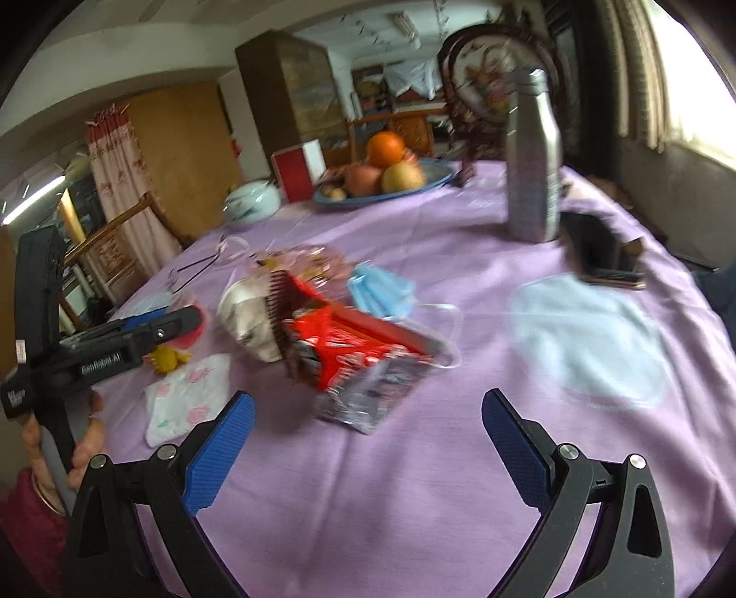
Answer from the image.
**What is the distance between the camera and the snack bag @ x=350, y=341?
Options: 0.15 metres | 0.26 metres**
0.15 metres

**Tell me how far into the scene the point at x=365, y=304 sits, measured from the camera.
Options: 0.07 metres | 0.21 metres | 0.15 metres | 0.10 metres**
0.21 metres

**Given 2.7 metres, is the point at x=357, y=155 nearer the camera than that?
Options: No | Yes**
Yes

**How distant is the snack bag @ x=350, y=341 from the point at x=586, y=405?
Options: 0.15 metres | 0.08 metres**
0.15 metres

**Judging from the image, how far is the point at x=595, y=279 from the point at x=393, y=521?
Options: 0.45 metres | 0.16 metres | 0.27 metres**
0.27 metres

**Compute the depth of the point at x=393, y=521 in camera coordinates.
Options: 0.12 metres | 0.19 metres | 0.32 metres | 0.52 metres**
0.12 metres

